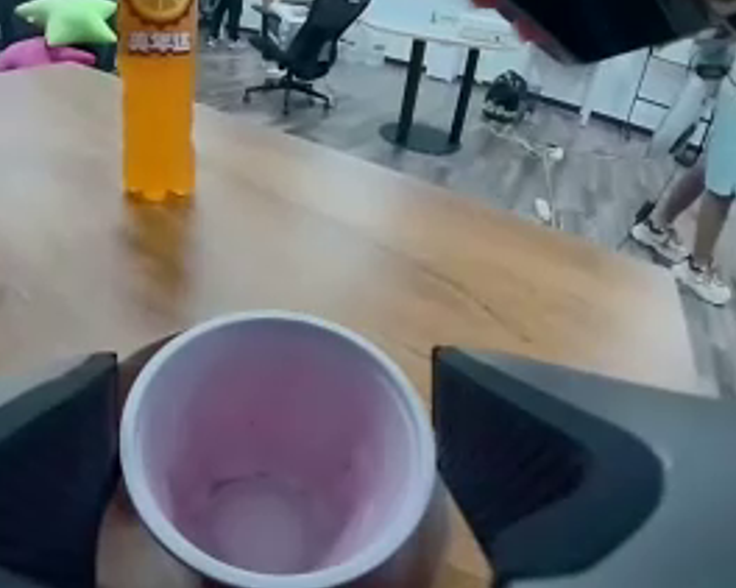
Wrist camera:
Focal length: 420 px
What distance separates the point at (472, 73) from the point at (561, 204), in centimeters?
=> 104.8 centimeters
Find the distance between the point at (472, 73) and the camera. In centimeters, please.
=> 257.0 centimeters
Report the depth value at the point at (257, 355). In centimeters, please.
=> 12.9 centimeters
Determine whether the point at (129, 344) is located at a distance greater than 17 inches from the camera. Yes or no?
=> no
